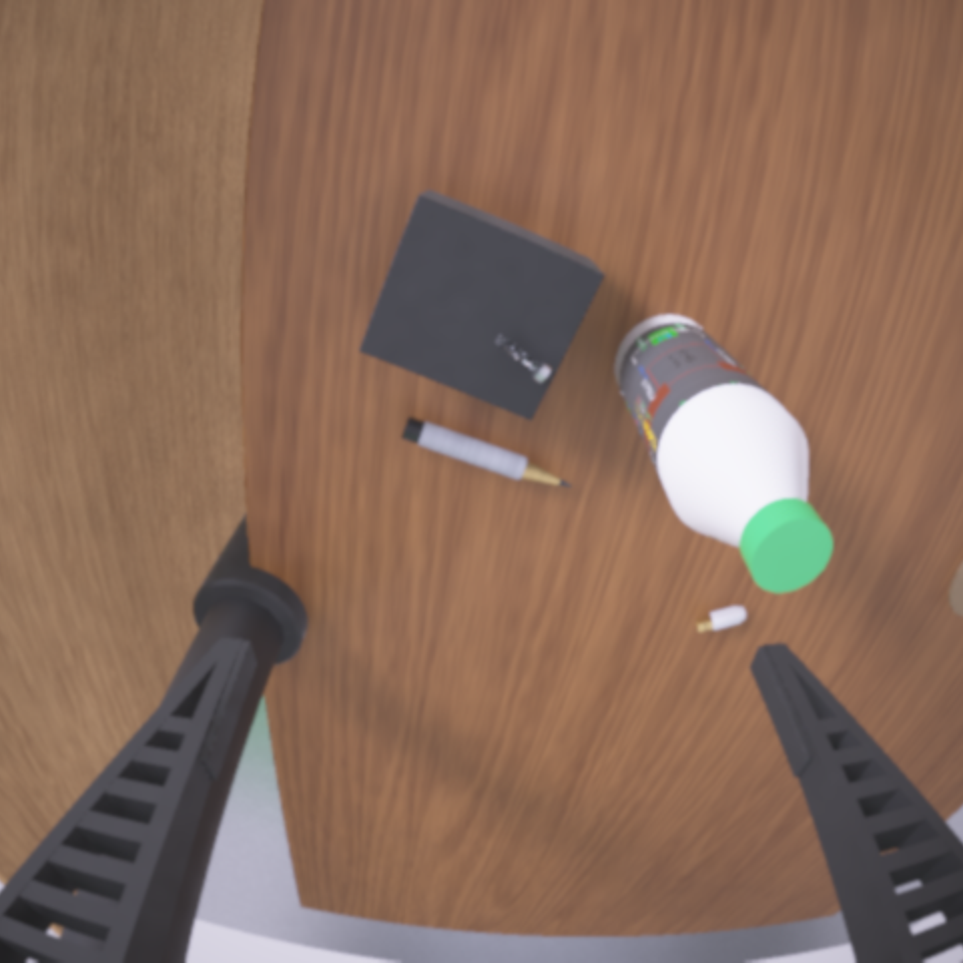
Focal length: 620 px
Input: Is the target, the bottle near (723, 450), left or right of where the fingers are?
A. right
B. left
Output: A
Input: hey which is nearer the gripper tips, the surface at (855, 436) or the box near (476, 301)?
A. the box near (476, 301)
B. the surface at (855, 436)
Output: A
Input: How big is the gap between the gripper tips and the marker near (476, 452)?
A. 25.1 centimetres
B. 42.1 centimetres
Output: A
